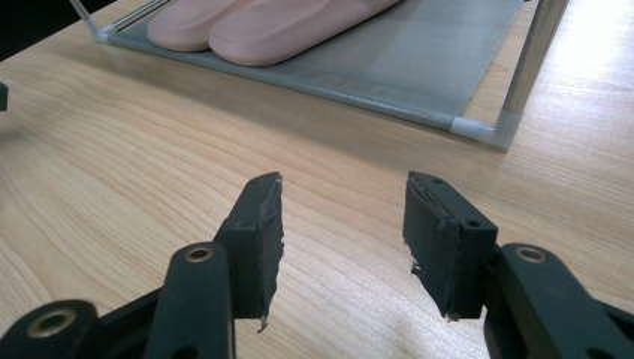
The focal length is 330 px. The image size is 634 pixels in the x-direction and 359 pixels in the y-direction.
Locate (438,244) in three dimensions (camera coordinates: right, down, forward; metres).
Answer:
(0.031, 0.016, 0.081)

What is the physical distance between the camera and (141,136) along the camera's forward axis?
0.883 ft

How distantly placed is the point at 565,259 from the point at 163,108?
0.306 m

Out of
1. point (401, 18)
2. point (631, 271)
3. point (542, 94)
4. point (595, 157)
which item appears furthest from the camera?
point (401, 18)

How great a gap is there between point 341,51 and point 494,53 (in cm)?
12.4

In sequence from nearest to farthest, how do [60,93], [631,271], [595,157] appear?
[631,271]
[595,157]
[60,93]

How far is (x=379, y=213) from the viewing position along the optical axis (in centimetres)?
18.3

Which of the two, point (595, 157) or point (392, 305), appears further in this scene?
point (595, 157)

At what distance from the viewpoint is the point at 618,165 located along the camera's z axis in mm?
175

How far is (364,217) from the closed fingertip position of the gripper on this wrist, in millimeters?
75

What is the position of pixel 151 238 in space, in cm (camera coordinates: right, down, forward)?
(-10.2, 3.7, 20.0)

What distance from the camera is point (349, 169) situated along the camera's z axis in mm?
207

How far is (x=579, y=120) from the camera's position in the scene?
199 mm

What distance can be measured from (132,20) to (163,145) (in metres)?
0.291

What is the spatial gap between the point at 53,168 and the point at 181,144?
11.2 cm

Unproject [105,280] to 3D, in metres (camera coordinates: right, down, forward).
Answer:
(-0.122, 0.059, 0.187)

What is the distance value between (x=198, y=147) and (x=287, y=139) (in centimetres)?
7.1

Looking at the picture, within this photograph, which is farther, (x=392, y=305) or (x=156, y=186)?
(x=156, y=186)

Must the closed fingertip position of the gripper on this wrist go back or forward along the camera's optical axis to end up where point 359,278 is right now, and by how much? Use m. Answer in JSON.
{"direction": "forward", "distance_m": 0.049}

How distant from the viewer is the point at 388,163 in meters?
0.204

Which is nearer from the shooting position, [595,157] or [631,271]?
[631,271]

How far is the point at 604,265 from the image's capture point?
145 millimetres

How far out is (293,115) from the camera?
0.250 m

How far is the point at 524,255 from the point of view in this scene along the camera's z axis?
0.221 ft

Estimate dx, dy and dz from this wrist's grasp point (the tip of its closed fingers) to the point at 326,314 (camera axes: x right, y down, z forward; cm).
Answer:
(-0.4, 5.8, 4.1)

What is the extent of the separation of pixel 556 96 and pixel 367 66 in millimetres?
136

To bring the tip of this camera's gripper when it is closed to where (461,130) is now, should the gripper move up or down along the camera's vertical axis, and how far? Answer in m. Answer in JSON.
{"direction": "up", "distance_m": 0.037}
